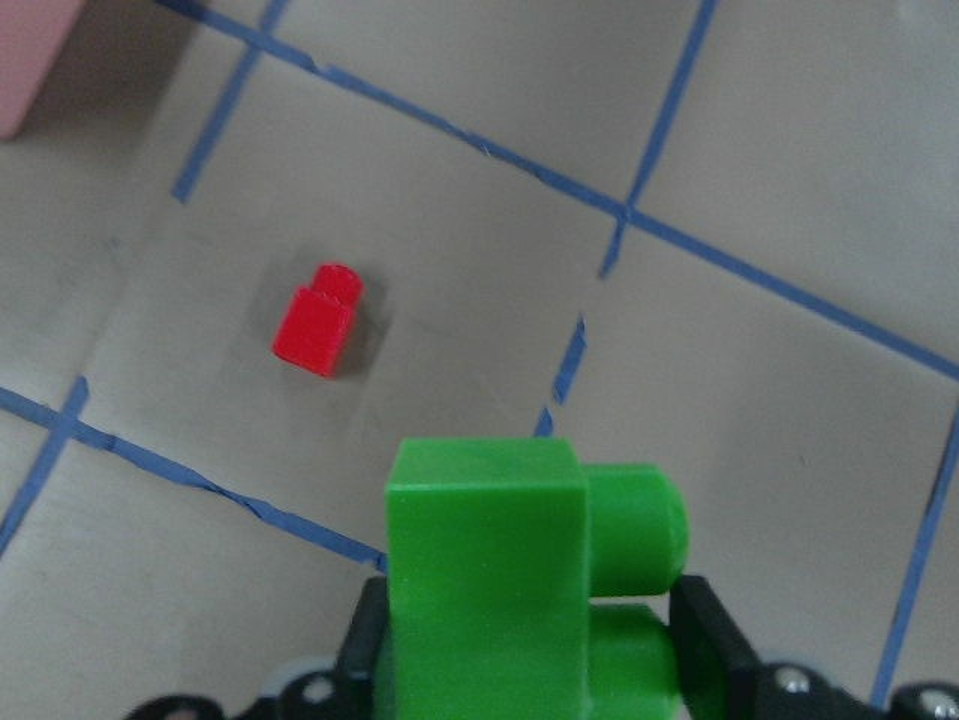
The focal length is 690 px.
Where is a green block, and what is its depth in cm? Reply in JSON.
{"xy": [498, 566], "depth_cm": 12.7}
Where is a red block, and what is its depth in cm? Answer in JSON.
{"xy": [318, 323], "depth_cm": 35.6}
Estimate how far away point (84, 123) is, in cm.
38.6
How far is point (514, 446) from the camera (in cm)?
14.7
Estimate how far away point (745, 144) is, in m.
0.431
